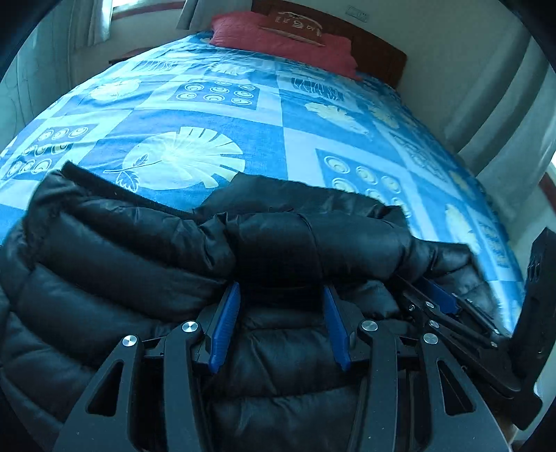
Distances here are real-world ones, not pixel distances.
distance from point (118,302) to point (150,134): 213 millimeters
lens-to-point (266,67) distance: 530 millimeters
point-to-point distance point (249,292)–point (268,288): 11 millimeters
point (341,203) to point (373,91) straight line: 1045 millimeters
